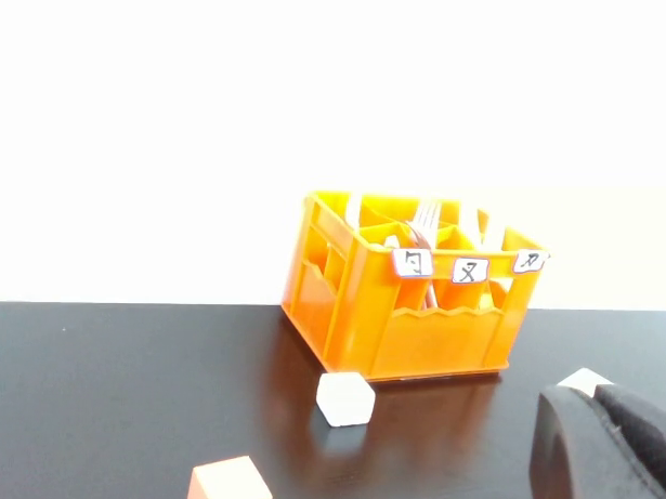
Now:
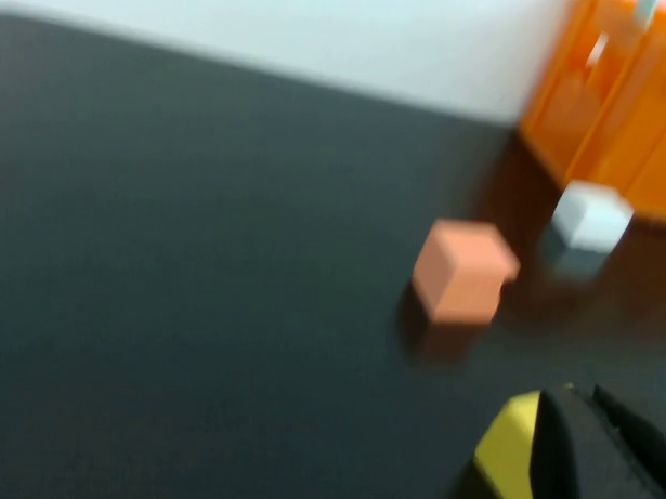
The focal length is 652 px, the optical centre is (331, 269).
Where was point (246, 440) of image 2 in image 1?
out of view
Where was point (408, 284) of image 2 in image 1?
out of view
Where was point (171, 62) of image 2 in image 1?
out of view
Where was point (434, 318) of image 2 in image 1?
out of view
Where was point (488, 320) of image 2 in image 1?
out of view
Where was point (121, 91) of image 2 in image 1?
out of view
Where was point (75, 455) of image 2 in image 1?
out of view
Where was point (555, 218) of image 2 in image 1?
[318, 401]
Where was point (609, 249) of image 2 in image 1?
[366, 420]
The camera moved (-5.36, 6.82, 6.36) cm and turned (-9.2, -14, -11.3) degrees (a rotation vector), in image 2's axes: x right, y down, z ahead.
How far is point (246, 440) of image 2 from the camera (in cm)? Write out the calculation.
Same point in image 1: out of view, so can't triangulate
Depth ≈ 25.6 cm
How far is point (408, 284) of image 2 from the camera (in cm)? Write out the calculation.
Same point in image 1: out of view, so can't triangulate
Depth ≈ 36.7 cm
